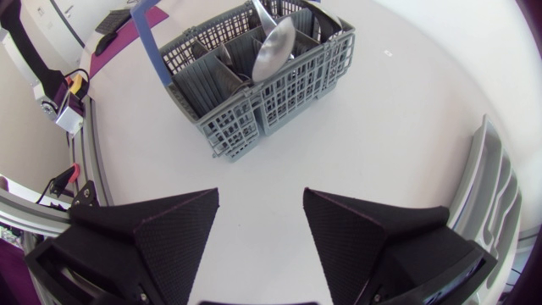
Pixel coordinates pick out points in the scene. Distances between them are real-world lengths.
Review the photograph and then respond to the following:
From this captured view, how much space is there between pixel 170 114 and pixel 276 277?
11.77 inches

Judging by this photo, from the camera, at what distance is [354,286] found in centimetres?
5.5

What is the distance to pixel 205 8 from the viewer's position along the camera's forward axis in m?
0.471

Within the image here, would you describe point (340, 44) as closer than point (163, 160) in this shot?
Yes

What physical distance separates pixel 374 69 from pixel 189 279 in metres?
0.405

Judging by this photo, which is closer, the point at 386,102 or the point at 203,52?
the point at 203,52

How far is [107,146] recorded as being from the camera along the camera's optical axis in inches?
11.71

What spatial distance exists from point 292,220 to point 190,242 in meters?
0.169

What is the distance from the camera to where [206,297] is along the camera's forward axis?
18.5 centimetres

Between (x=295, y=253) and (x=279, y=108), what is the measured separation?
176 mm

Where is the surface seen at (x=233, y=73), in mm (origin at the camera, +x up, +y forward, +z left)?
(68, 180, 30)

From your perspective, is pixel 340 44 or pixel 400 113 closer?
pixel 340 44

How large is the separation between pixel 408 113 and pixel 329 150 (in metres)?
0.177

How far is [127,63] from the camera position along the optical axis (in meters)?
0.403

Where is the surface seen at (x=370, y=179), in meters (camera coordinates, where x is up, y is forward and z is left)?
(-0.050, 0.231, -0.146)

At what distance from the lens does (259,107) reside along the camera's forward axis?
197 mm

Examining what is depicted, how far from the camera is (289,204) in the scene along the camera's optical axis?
230mm

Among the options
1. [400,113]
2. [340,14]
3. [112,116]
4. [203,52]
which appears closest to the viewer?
[203,52]

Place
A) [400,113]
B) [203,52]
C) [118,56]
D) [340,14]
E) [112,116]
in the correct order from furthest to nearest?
[118,56]
[340,14]
[112,116]
[400,113]
[203,52]

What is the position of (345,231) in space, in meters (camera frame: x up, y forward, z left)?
(-0.036, 0.067, -0.033)

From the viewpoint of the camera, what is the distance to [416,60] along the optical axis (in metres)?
0.317

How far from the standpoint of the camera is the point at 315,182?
0.238 metres

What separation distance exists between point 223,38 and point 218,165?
0.187 meters
